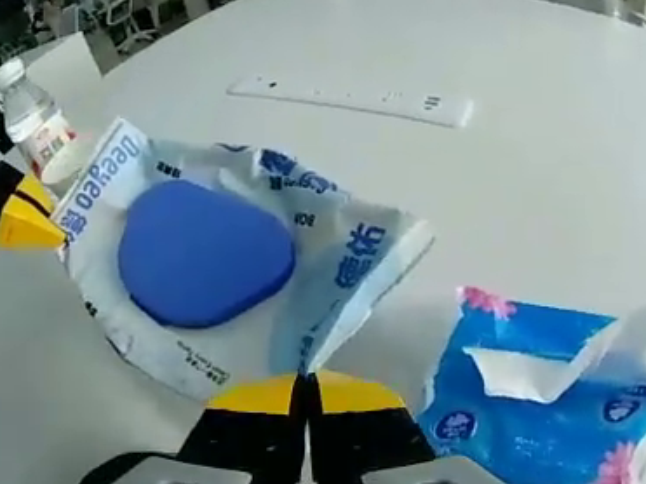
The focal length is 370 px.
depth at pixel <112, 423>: 7 inches
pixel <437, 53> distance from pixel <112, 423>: 22 inches
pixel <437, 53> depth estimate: 18 inches
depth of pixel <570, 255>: 9 inches
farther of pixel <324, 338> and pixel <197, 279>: pixel <197, 279>
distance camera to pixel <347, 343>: 8 inches
